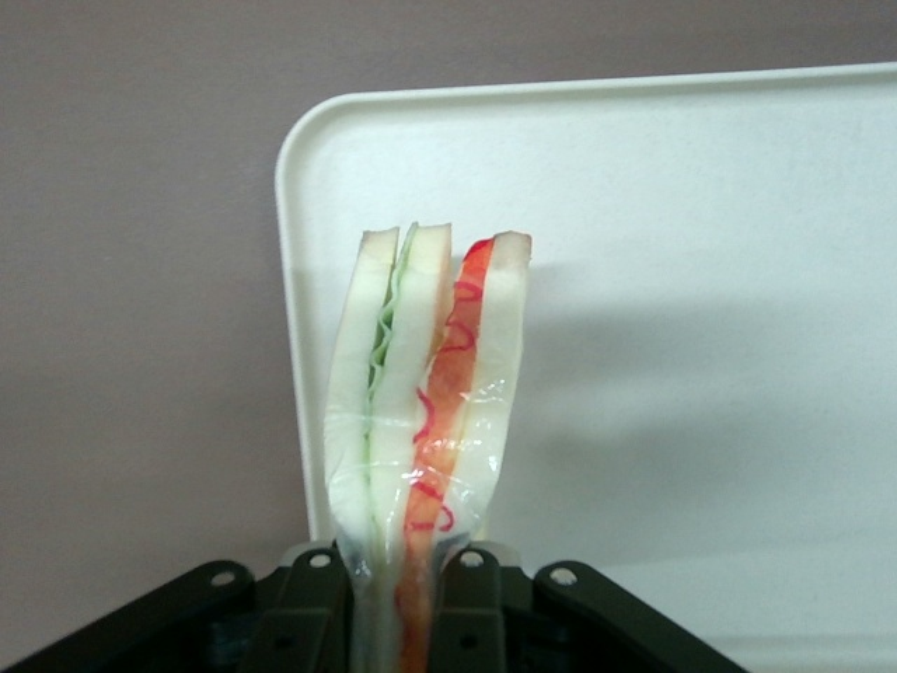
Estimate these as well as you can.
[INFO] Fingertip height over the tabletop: 83 mm
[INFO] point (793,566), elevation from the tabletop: 0 mm
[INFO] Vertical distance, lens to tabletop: 234 mm
